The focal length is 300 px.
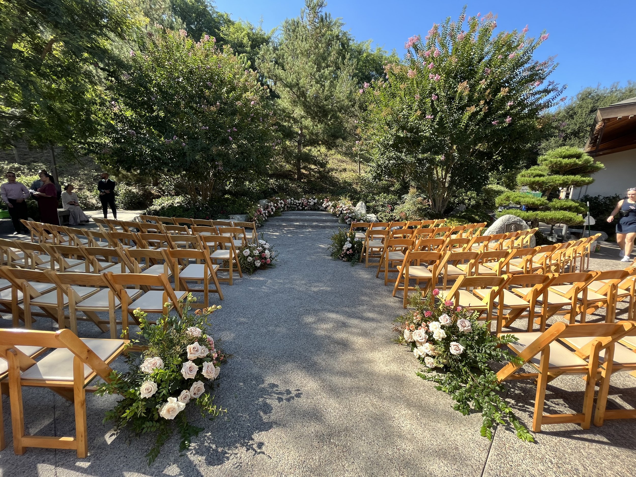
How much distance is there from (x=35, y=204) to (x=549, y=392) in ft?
45.0

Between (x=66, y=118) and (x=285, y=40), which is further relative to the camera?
(x=285, y=40)

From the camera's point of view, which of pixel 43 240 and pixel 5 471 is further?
pixel 43 240

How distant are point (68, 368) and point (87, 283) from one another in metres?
0.82

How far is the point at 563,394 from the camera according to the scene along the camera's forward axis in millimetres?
2537

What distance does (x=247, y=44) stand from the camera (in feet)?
75.2

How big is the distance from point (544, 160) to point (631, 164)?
18.1 feet

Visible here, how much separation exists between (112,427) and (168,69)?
10654 mm

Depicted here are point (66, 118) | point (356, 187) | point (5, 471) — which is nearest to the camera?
point (5, 471)

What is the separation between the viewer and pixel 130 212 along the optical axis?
13531mm

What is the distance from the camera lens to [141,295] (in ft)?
11.0

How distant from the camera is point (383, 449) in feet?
6.56

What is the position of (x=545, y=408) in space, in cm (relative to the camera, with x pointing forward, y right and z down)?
(238, 180, 135)

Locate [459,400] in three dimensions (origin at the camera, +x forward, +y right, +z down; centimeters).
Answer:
(236, 111, 127)

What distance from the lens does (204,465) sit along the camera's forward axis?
1855mm

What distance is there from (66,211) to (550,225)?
64.7 feet

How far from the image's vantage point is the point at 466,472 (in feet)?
6.05

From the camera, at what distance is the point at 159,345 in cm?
226

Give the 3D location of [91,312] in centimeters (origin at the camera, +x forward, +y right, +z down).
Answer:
(312, -233, 76)

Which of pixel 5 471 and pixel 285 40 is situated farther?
pixel 285 40

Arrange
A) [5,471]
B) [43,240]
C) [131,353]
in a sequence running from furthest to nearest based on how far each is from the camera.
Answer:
1. [43,240]
2. [131,353]
3. [5,471]

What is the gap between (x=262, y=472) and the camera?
183 cm

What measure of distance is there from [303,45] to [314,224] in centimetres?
1097
